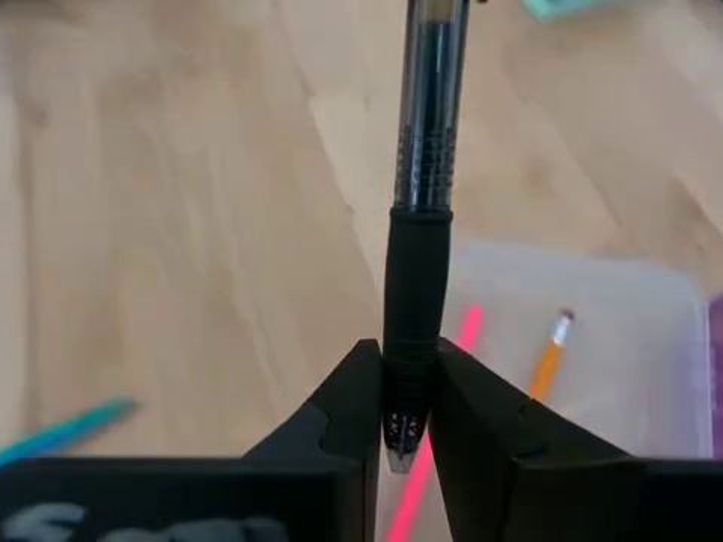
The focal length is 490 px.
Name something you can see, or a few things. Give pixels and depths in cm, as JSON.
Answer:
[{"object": "pink pencil", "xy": [470, 328], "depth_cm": 24.9}, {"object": "orange pencil", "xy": [549, 359], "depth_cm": 24.1}, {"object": "black pen", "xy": [417, 166], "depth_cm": 8.4}]

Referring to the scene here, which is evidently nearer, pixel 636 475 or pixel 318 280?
pixel 636 475

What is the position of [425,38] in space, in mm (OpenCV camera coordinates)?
(10, -37, 79)

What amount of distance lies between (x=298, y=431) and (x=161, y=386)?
0.688ft

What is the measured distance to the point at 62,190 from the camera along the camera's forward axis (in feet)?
1.005

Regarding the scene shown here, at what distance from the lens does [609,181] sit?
28.7 cm

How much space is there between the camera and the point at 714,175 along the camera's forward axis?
284mm

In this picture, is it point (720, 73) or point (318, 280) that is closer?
point (318, 280)

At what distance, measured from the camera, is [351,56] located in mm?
344

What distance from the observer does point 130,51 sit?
360mm

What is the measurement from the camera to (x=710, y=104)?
307 mm

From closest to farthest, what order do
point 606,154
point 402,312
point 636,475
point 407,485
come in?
point 636,475 → point 402,312 → point 407,485 → point 606,154

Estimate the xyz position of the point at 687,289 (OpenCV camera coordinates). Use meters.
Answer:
(0.141, 0.008, 0.213)

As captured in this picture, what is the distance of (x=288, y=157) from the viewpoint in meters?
0.308

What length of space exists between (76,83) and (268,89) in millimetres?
146

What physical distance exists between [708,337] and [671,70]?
0.204m

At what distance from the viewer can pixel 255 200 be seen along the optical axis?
29.5 cm

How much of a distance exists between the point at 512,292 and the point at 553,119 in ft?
0.412
